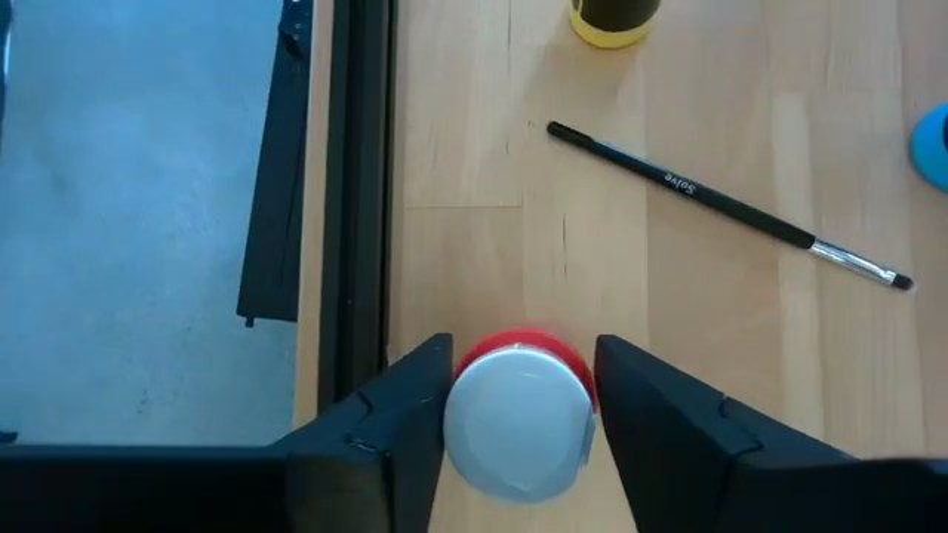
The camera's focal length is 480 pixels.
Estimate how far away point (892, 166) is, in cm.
17.3
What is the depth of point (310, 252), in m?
0.177
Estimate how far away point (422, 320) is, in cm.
18.5
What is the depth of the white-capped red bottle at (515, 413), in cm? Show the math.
Real span ~ 2.6 cm
Endpoints: (447, 396), (594, 433)
Span in the image = sqrt((594 - 447)**2 + (433 - 396)**2) = 152 px
Depth = focal length * real span / span in the image = 480 * 2.6 / 152 = 8.2 cm
